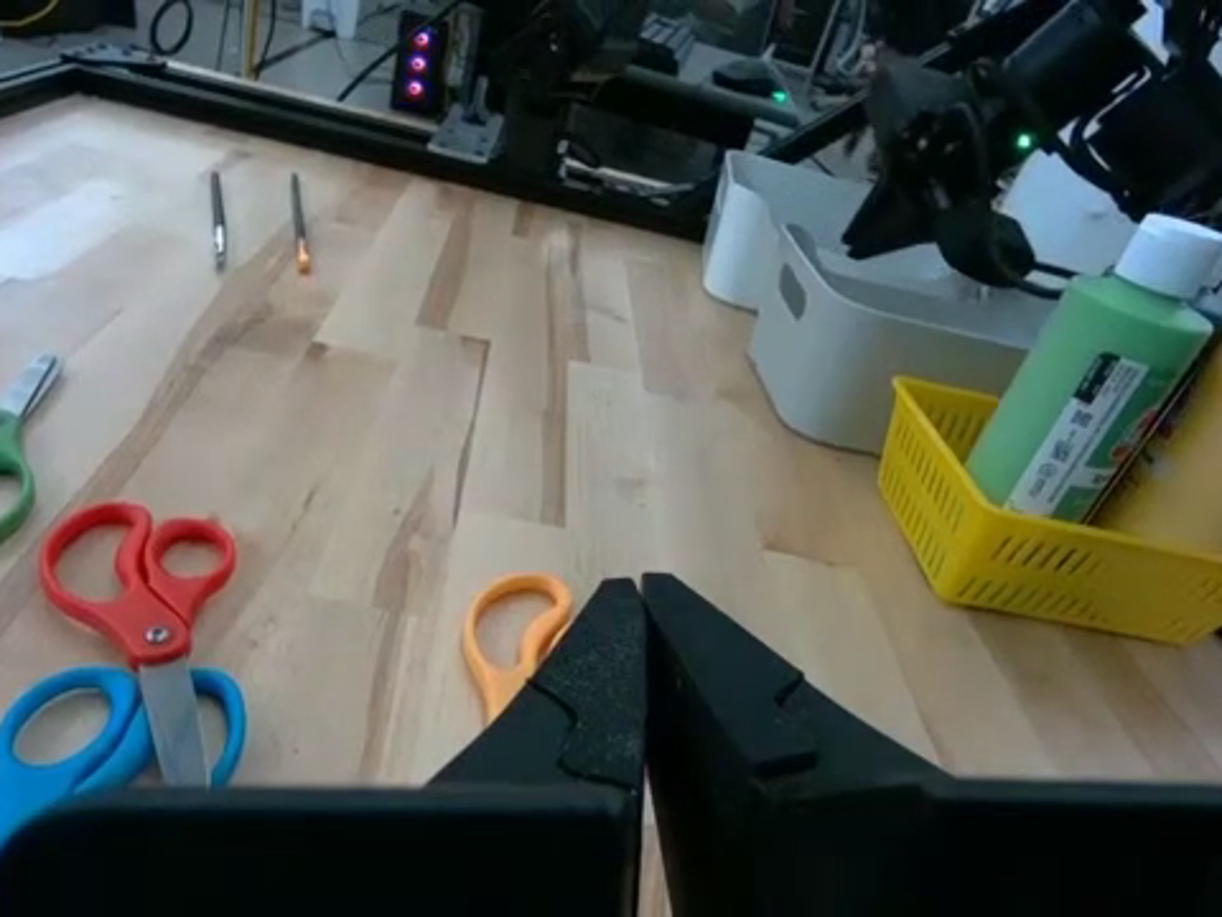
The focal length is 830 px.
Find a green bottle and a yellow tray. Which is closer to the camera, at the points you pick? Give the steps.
Green bottle: pixel (1123, 340), depth ≈ 28.8 cm
Yellow tray: pixel (1022, 564), depth ≈ 33.0 cm
Comparison: 28.8 < 33.0
Answer: green bottle
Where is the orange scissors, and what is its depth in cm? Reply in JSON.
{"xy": [495, 678], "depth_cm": 25.2}
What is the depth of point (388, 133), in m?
0.72
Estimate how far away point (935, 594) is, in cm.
35.4
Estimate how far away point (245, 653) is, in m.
0.25
